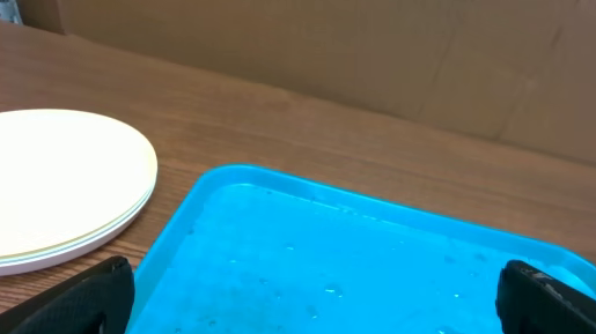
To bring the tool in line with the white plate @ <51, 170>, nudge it left.
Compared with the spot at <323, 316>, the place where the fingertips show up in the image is higher.
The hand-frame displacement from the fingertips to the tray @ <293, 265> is 1.9 cm left, 14.9 cm down and 15.8 cm forward.
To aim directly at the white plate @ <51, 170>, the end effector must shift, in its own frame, down.
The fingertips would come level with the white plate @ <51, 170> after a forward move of 21.2 cm.
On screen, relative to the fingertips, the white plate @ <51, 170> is higher.
